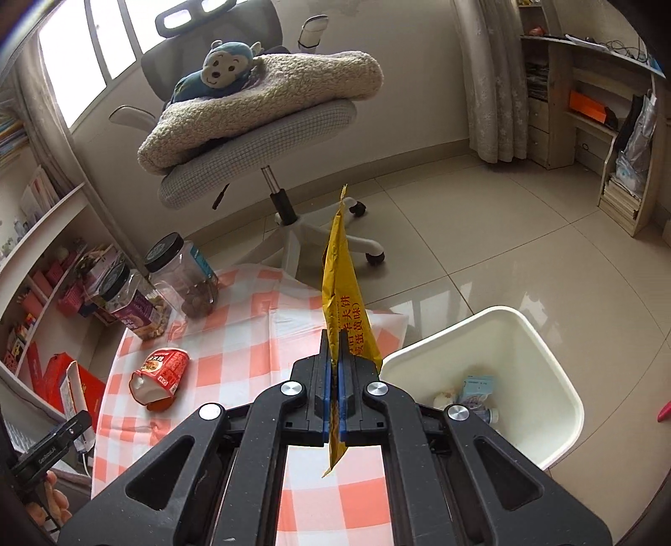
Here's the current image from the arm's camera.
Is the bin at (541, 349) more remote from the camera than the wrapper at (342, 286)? yes
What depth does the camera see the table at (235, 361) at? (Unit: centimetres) 37.4 centimetres
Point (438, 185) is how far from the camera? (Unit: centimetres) 105.3 centimetres
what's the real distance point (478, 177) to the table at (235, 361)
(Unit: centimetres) 120.2 centimetres
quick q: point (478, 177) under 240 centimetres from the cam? yes
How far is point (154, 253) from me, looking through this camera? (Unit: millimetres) 405 millimetres
